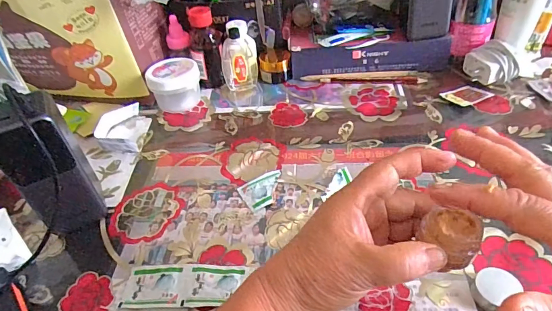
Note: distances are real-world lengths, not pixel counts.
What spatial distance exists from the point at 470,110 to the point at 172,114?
1.225 feet

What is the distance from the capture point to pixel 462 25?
508 millimetres

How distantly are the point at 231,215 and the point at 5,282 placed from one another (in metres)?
0.192

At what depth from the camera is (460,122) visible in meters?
0.454

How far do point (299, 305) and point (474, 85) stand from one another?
0.408 metres

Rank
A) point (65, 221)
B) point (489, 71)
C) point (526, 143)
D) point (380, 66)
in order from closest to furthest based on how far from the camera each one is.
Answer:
1. point (65, 221)
2. point (526, 143)
3. point (489, 71)
4. point (380, 66)

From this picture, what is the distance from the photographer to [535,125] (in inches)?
17.24

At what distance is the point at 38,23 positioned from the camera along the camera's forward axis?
435mm

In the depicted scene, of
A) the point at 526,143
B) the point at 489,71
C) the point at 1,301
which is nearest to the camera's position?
the point at 1,301

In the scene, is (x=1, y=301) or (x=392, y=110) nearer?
(x=1, y=301)

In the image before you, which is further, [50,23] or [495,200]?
[50,23]

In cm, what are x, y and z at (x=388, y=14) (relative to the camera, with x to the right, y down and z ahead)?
(15.5, -19.5, 53.3)

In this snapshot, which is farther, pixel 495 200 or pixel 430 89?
pixel 430 89

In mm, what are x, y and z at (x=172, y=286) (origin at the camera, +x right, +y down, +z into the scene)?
(-87, 110, 325)

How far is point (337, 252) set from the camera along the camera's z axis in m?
0.225

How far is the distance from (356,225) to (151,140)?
320mm

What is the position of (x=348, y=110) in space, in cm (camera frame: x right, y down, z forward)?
(9.2, -5.8, 49.2)

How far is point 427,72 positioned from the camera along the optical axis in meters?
0.529

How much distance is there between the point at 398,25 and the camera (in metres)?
0.534

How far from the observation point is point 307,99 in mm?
513

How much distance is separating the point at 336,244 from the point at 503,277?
0.527 ft

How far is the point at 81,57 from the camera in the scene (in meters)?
0.472

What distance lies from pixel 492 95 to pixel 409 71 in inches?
4.34
